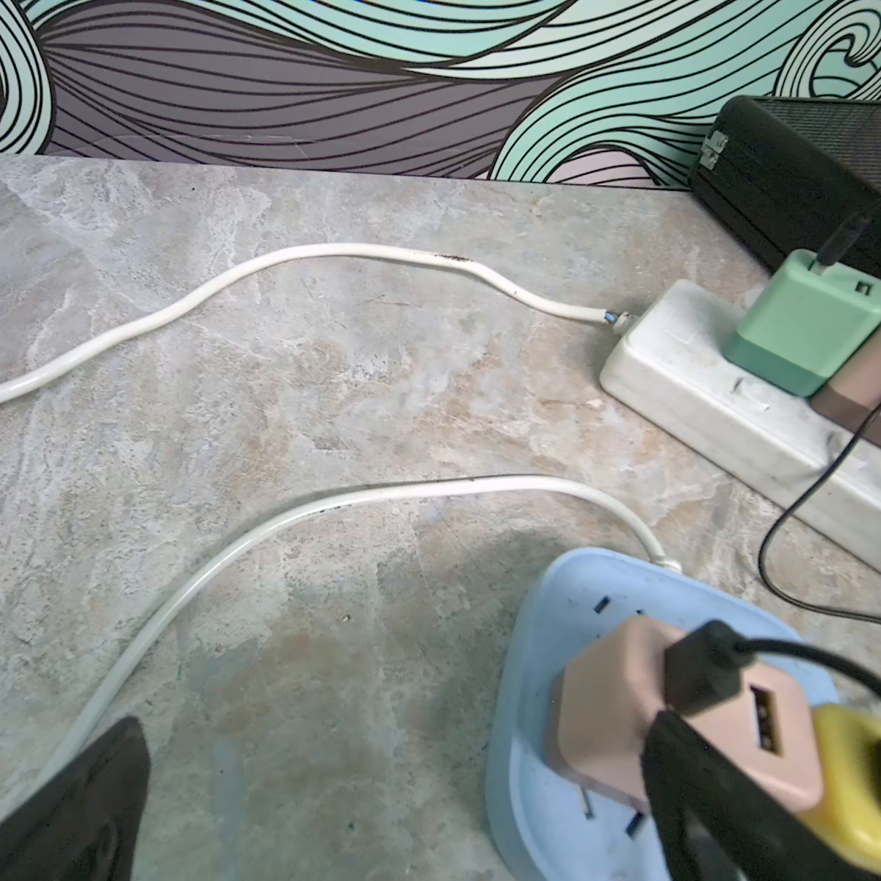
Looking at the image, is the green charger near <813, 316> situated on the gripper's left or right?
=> Right
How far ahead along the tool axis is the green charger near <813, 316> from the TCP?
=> 14.4 cm
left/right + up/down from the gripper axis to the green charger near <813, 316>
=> Right by 17.4 cm, up by 4.2 cm
